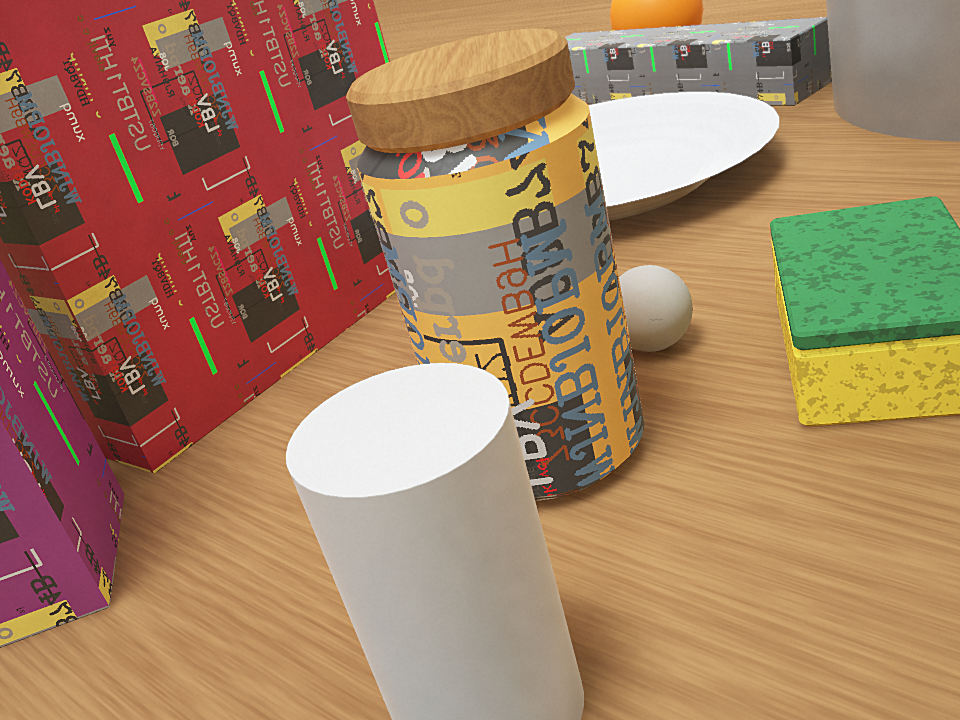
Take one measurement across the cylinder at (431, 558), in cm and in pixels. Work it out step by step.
Actual span ≈ 4.1 cm
Endpoints: (336, 583), (542, 530)
Span in the image = √((542 − 336)² + (583 − 530)²) = 213 px
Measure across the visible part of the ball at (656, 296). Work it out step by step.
Actual span ≈ 2.9 cm
Endpoints: (651, 265), (665, 347)
Span in the image = √((665 − 651)² + (347 − 265)²) = 83 px
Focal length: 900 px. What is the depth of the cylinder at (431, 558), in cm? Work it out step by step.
Depth = focal length × actual span / span in the image = 900 × 4.1 / 213 = 17.3 cm
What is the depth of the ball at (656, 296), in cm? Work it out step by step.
Depth = focal length × actual span / span in the image = 900 × 2.9 / 83 = 31.4 cm
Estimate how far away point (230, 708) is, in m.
0.227
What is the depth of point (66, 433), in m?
0.289
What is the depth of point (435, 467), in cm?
15.6
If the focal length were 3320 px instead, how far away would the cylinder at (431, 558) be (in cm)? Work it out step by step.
Depth = focal length × actual span / span in the image = 3320 × 4.1 / 213 = 63.9 cm
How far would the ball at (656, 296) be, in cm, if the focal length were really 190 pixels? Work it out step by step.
Depth = focal length × actual span / span in the image = 190 × 2.9 / 83 = 6.6 cm
